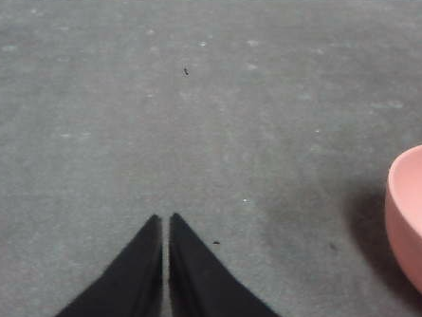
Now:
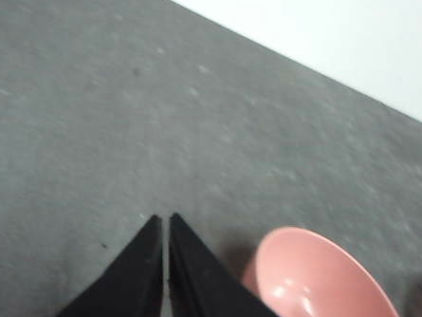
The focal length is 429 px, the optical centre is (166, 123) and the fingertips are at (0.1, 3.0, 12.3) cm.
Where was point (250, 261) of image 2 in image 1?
[386, 204]
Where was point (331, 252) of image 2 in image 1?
out of view
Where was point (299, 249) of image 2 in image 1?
out of view
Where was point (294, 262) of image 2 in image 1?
out of view
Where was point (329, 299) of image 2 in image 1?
out of view
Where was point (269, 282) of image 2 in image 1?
[421, 217]
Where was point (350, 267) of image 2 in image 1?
out of view
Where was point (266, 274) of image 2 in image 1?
[413, 210]
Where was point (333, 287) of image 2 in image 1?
out of view
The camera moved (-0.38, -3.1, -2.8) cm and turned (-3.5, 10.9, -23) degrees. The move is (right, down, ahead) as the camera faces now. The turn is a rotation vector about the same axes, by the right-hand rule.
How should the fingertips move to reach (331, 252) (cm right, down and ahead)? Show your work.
In image 1: out of view, so can't triangulate
Depth ≈ 32.5 cm
Right of the camera = (x − centre x) × depth / focal length = (331 − 166) × 32.5 / 429 = 12.5 cm
Down from the camera = (y − centre y) × depth / focal length = (252 − 123) × 32.5 / 429 = 9.8 cm
Offset = (right, down, depth) − fingertips = (12.5, 9.8, 32.5) − (0.1, 3.0, 12.3) = (12.4, 6.8, 20.2) cm
Would closing now pinch that exact spot? no
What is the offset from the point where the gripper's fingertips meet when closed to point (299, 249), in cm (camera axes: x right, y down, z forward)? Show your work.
In image 1: out of view, so can't triangulate
Depth ≈ 32.0 cm
Right of the camera ≈ 9.8 cm
Down from the camera ≈ 9.3 cm
Offset = (right, down, depth) − fingertips = (9.8, 9.3, 32.0) − (0.1, 3.0, 12.3) = (9.7, 6.3, 19.7) cm
Would closing now pinch that exact spot? no
